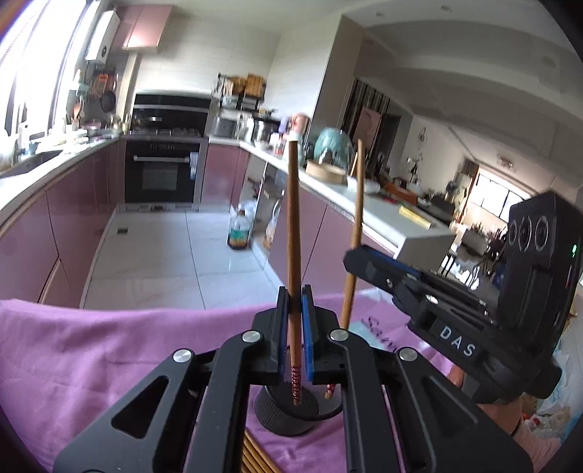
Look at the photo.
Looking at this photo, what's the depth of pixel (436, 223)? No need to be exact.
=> 41 inches
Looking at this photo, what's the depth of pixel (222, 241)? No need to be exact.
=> 75 inches
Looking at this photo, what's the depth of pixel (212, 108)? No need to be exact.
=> 85 inches
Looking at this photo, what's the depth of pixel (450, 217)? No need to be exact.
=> 88 inches
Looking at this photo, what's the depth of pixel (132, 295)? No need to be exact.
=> 43 inches
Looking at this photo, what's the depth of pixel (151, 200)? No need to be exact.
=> 75 inches
